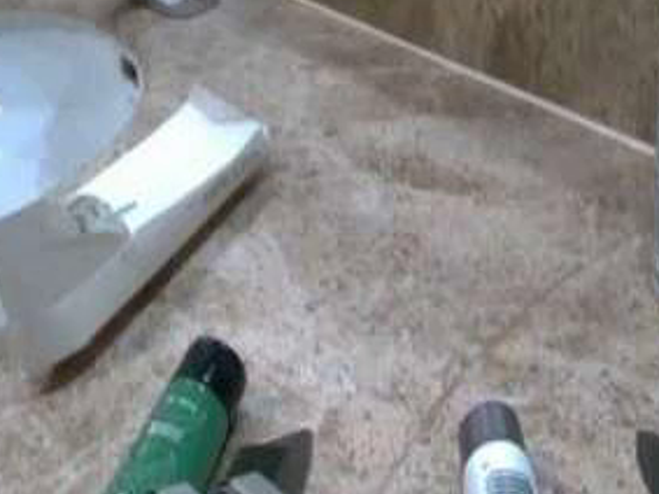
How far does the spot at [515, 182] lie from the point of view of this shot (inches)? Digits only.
14.6

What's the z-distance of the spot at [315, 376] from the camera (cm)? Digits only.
30.1

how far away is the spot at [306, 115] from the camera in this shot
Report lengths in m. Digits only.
0.469

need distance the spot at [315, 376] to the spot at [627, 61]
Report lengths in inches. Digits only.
7.8

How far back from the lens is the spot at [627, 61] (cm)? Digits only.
36.4

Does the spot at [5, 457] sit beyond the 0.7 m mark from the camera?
No

